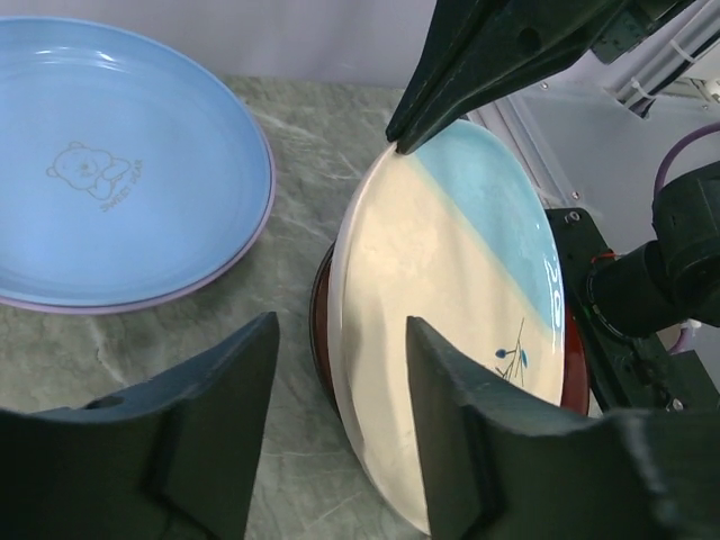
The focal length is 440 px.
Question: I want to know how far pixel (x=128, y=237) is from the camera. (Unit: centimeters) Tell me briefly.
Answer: The distance from the camera to pixel (x=128, y=237) is 25.0 cm.

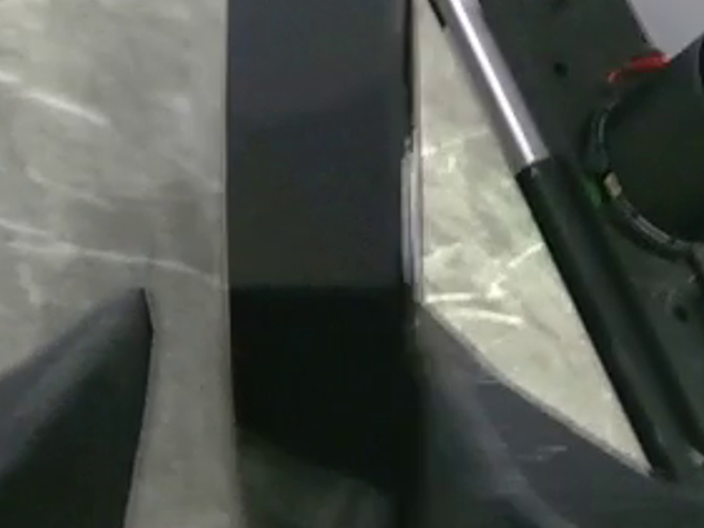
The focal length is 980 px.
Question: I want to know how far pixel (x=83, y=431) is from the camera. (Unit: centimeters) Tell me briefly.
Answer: The distance from the camera to pixel (x=83, y=431) is 11.2 cm.

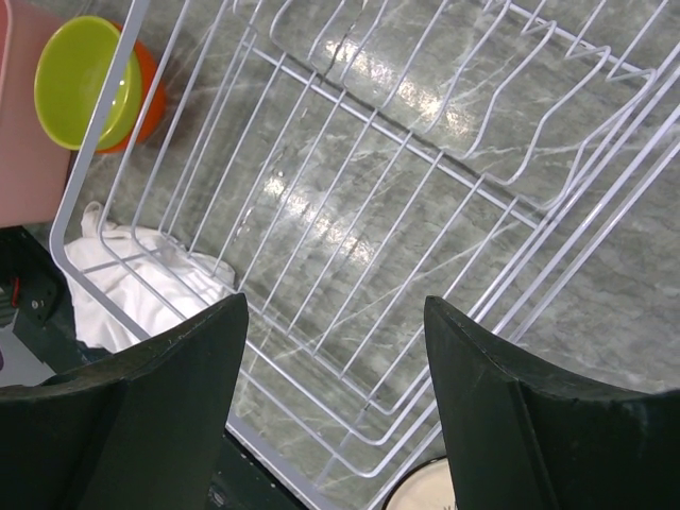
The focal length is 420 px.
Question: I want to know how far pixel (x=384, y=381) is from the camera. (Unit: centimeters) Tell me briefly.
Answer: The distance from the camera to pixel (x=384, y=381) is 36.0 cm.

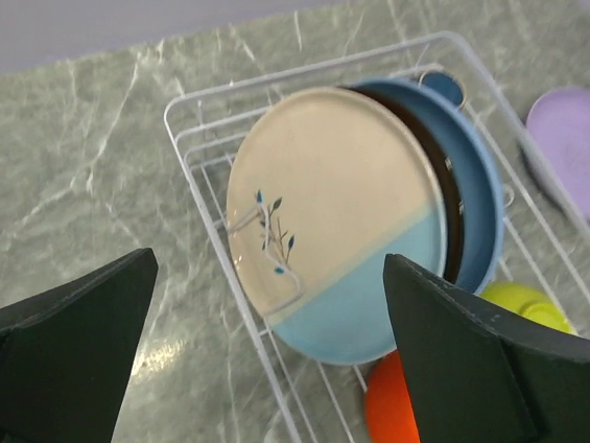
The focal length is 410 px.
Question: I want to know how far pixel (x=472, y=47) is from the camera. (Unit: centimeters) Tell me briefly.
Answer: The distance from the camera to pixel (x=472, y=47) is 57.5 cm.

